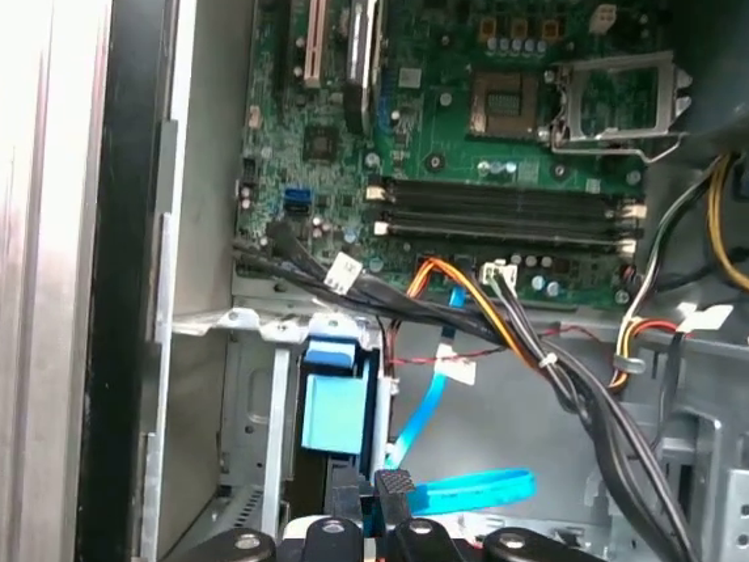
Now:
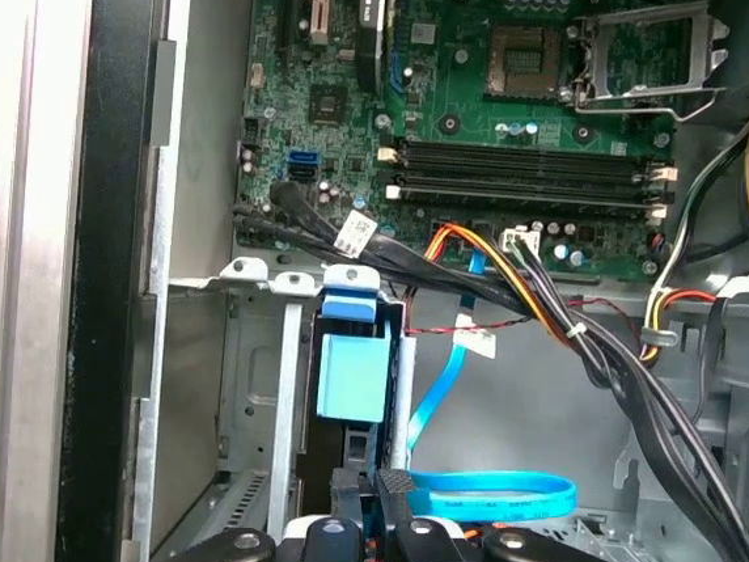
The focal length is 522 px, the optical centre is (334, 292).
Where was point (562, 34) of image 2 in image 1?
[539, 79]
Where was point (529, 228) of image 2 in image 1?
[508, 262]
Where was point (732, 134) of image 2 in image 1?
[700, 171]
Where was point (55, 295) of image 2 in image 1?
[68, 320]
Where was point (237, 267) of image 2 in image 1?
[232, 317]
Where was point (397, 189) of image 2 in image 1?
[384, 225]
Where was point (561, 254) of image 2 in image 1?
[538, 285]
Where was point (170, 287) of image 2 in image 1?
[174, 334]
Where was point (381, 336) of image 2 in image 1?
[360, 376]
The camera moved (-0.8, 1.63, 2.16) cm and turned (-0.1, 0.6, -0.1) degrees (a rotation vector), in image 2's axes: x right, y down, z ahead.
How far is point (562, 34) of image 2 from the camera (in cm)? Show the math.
In image 1: (539, 79)
Lens distortion: small
Corrected for the turn = (539, 79) rotated by (0.1, -0.6, 0.1) degrees = (533, 79)
Shift in y = 79 - 34 = 45 px
Pixels from centre = 79 - 292 = -213 px
Depth = (focal length * move down - pixels from centre * move ahead) / shift = (522 * 1.63 - (-213) * 2.16) / 45 = (850.86 - (-460.08)) / 45 = 1310.94 / 45 = 29.1 cm
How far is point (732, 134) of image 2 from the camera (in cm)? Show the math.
In image 1: (700, 171)
Lens distortion: small
Corrected for the turn = (700, 171) rotated by (0.1, -0.6, 0.1) degrees = (692, 172)
Shift in x = 692 - 732 = -40 px
Pixels from centre = 692 - 334 = 358 px
Depth = (focal length * move right - pixels from centre * move ahead) / shift = (522 * (-0.8) - 358 * 2.16) / (-40) = (-417.6 - 773.28) / (-40) = -1190.88 / (-40) = 29.8 cm
